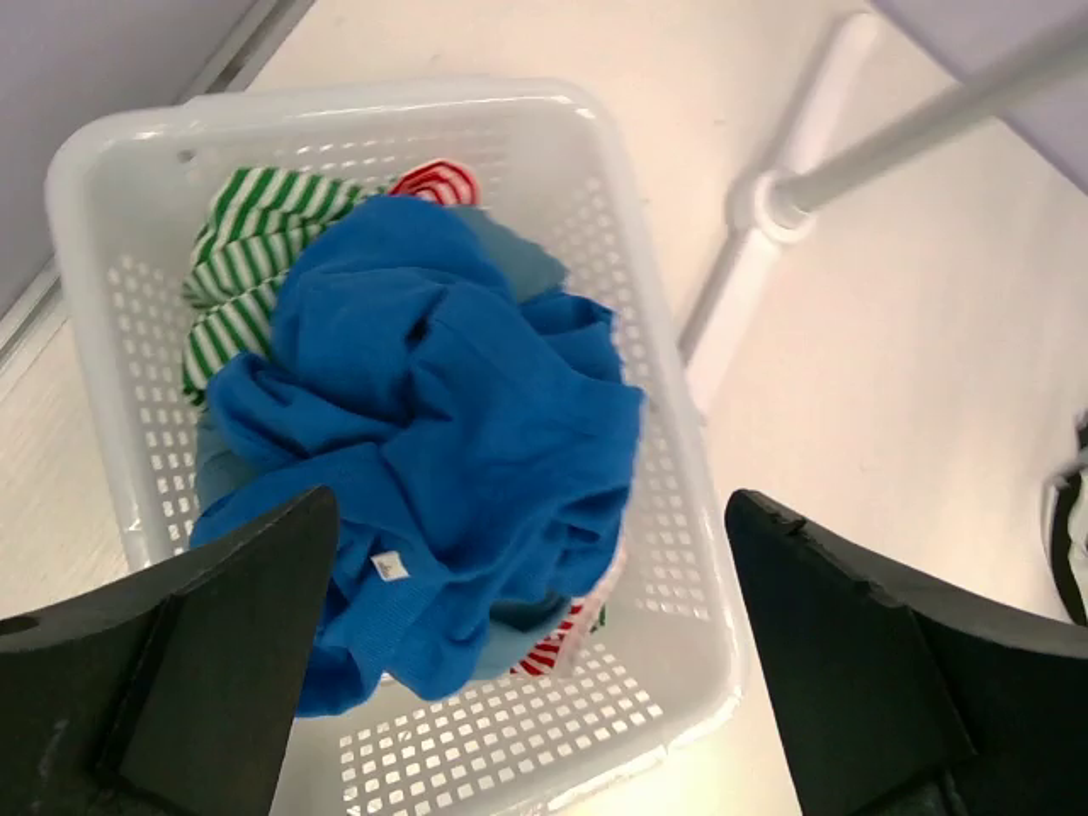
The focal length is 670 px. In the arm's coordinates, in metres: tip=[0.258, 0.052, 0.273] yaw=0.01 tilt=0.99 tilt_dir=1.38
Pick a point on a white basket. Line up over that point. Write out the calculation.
White basket: at (512, 743)
Spot straight below the gripper: (453, 488)
Offset right in the image: about 0.046 m
Offset up in the image: about -0.131 m
Image right, in the arm's axes = (cos(yaw), sin(yaw)) = (cos(0.01), sin(0.01)) = (1.000, 0.010)
Image up, in the arm's axes = (-sin(yaw), cos(yaw)) = (-0.010, 1.000)
Move = offset right * image right + offset up * image up = 0.046 * (1.000, 0.010) + (-0.131) * (-0.010, 1.000) = (0.047, -0.131) m
Goal = tip + move = (0.258, 0.052) + (0.047, -0.131) = (0.305, -0.079) m
Length of the move = sqrt(0.047^2 + (-0.131)^2) = 0.139 m
Already lined up (within 0.02 m)? 0.139 >= 0.02, so no
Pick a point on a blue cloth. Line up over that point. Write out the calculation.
Blue cloth: at (466, 420)
Spot straight below the gripper: (453, 488)
Offset right in the image: about 0.004 m
Offset up in the image: about 0.027 m
Image right, in the arm's axes = (cos(yaw), sin(yaw)) = (cos(0.01), sin(0.01)) = (1.000, 0.010)
Image up, in the arm's axes = (-sin(yaw), cos(yaw)) = (-0.010, 1.000)
Move = offset right * image right + offset up * image up = 0.004 * (1.000, 0.010) + 0.027 * (-0.010, 1.000) = (0.004, 0.027) m
Goal = tip + move = (0.258, 0.052) + (0.004, 0.027) = (0.262, 0.079) m
Length of the move = sqrt(0.004^2 + 0.027^2) = 0.027 m
Already lined up (within 0.02 m)? 0.027 >= 0.02, so no
